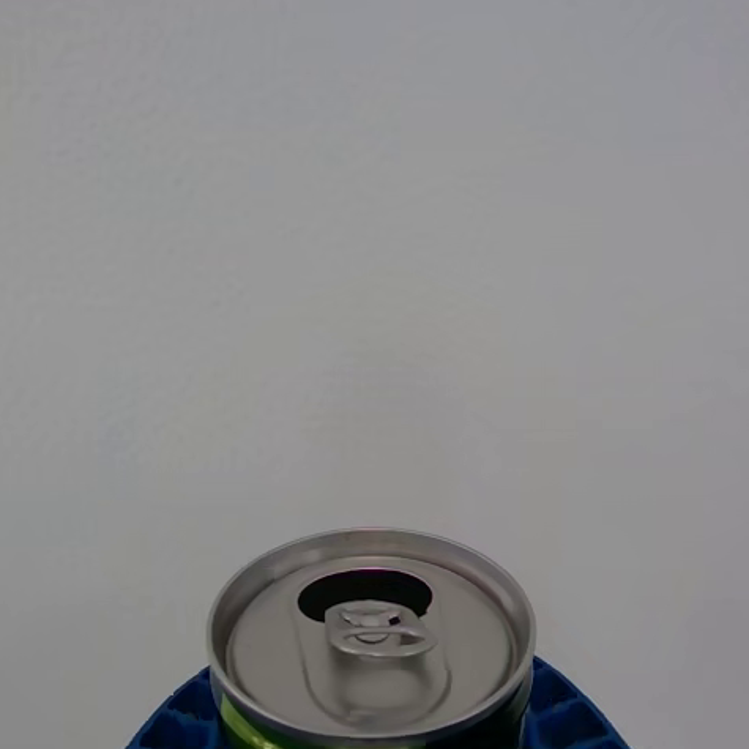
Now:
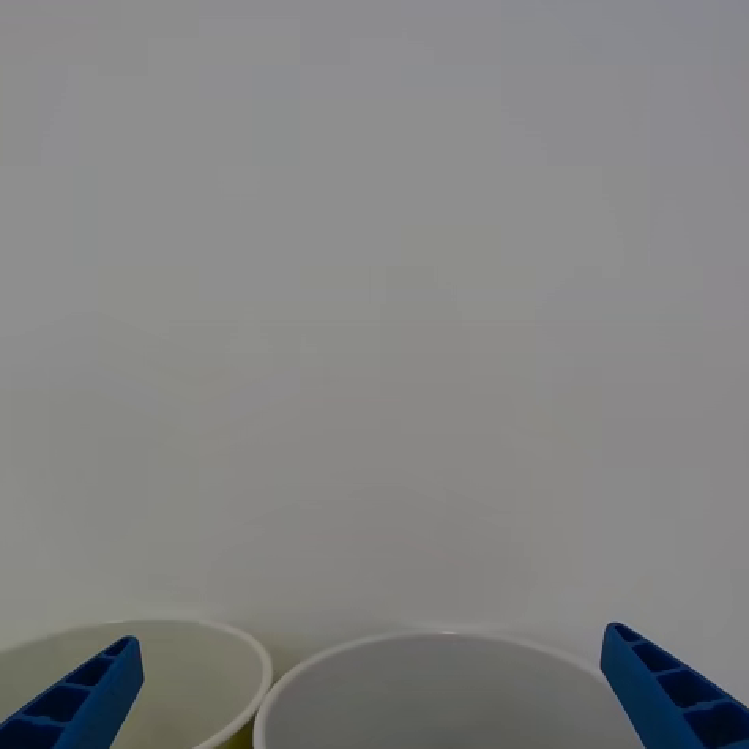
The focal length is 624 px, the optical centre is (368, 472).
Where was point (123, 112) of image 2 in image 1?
out of view
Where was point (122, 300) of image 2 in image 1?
out of view
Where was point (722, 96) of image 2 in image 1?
out of view
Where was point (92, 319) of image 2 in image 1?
out of view
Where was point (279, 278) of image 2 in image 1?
out of view
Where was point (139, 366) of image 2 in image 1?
out of view
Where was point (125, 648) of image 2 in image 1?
on the gripper
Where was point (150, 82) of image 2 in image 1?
out of view
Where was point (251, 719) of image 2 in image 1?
out of view
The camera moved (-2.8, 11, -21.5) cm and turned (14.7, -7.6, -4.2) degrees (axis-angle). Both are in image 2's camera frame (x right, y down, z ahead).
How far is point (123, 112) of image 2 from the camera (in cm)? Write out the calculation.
In image 1: out of view, so can't triangulate
Estimated depth: about 40.3 cm
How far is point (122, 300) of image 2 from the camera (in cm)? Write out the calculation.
In image 1: out of view, so can't triangulate
Estimated depth: about 42.9 cm
